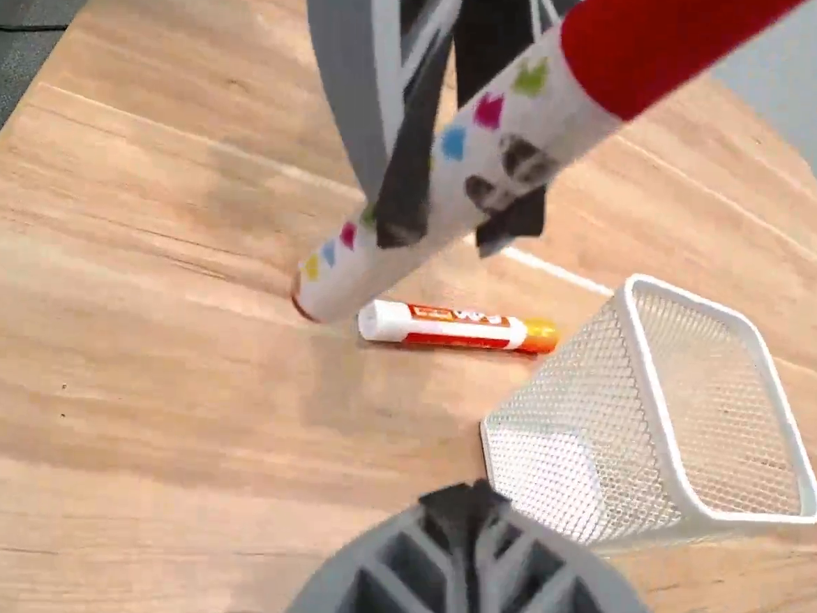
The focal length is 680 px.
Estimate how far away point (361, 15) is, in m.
0.11
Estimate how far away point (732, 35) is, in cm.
7.4
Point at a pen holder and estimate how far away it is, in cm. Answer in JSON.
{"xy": [652, 434], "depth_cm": 22.4}
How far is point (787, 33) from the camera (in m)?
2.07
